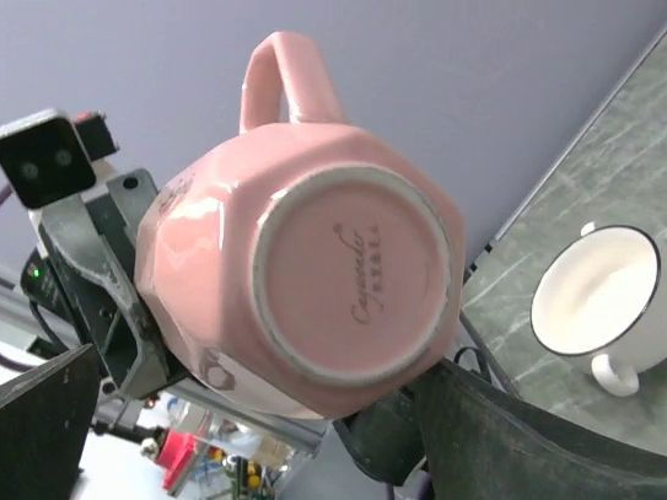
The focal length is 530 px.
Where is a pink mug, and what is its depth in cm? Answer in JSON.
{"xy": [297, 273], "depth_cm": 11.1}
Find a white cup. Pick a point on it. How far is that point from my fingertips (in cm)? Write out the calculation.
Where the fingertips would meet: at (253, 359), depth: about 14.9 cm
White cup: at (617, 301), depth: about 41.6 cm
Ahead = object depth - fingertip depth = 41.6 - 14.9 = 26.7 cm
Right of the fingertips: about 27.6 cm
Down from the fingertips: about -1.1 cm
Straight-line distance = sqrt(ahead^2 + right^2 + down^2) = sqrt(26.7^2 + 27.6^2 + (-1.1)^2) = 38.4 cm
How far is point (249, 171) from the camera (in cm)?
11.5
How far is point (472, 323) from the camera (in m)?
0.594
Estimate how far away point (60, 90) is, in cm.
61.8
